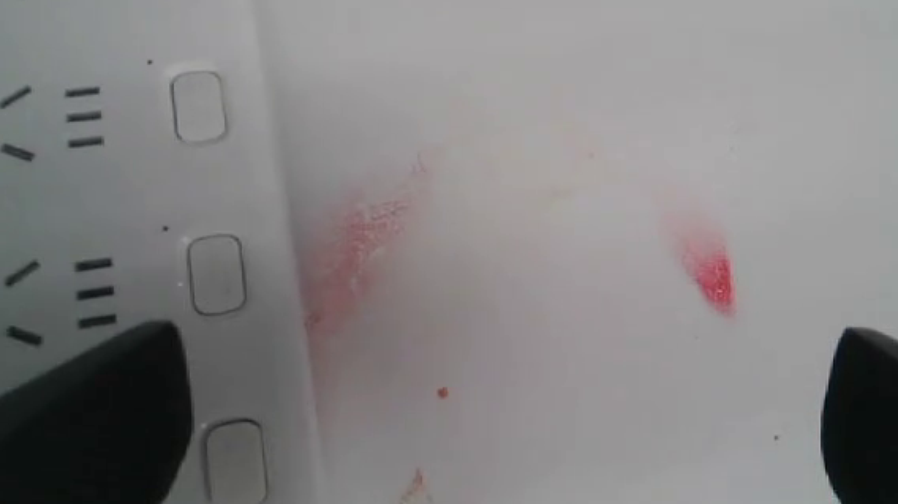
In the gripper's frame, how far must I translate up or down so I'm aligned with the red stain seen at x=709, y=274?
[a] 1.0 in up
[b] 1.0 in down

b

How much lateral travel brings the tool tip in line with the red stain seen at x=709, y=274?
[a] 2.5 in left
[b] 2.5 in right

b

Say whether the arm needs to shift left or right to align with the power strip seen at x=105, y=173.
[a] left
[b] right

a

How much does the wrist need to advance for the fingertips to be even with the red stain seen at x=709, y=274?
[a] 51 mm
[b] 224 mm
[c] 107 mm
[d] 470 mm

c

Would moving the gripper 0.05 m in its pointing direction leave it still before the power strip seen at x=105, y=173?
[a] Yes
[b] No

a

